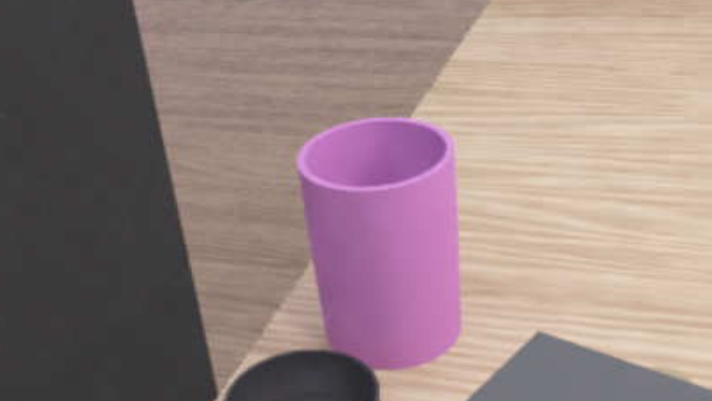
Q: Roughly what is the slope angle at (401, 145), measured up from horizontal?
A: ~90°.
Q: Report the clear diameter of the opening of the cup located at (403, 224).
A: ~0.054 meters.
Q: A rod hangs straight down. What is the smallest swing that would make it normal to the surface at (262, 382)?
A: ~72°.
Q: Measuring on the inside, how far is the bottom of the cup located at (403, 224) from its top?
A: ~0.075 meters.
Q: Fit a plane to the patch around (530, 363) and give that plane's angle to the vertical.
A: ~90°.
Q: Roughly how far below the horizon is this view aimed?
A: ~29°.
